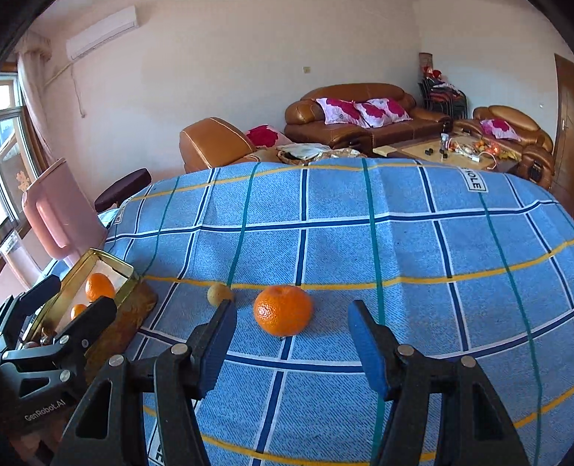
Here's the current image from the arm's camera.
real distance the spot at pixel (228, 204) to the spot at pixel (240, 132): 41.2 inches
the spot at pixel (417, 108)-the spot at pixel (320, 169) closer to camera: The spot at pixel (320, 169)
estimated 3D distance, the spot at pixel (479, 214) to the spot at pixel (296, 232): 8.9 inches
nearer to lens (the spot at pixel (479, 214) / the spot at pixel (240, 132)): The spot at pixel (479, 214)
lens-to-spot at pixel (296, 232) distance: 10.2 inches
dist the spot at pixel (225, 432) to the spot at pixel (320, 169): 11.5 inches
the spot at pixel (228, 204) range from camera: 11.9 inches
